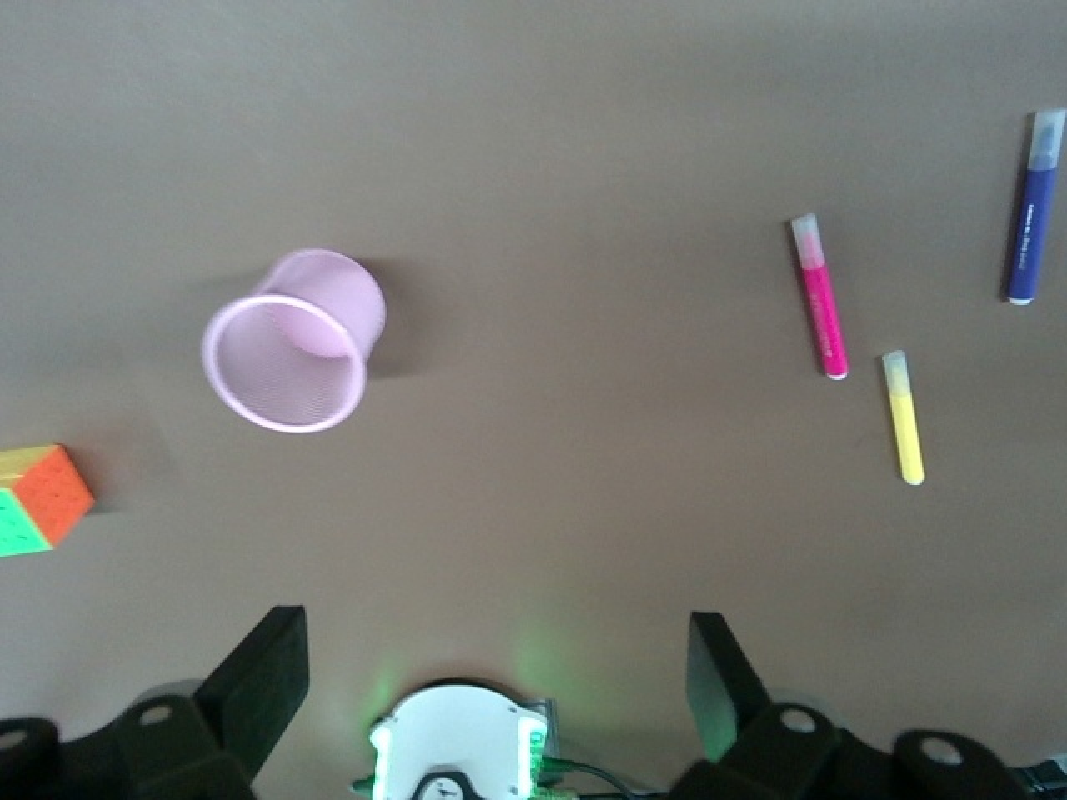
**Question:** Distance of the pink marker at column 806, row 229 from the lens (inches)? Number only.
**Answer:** 17.1

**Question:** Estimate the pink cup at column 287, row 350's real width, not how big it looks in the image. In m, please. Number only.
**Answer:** 0.086

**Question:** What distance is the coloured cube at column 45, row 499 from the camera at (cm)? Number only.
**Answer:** 48.7

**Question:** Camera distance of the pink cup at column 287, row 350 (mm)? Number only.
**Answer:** 453

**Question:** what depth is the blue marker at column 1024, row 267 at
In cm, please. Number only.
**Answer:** 44.8

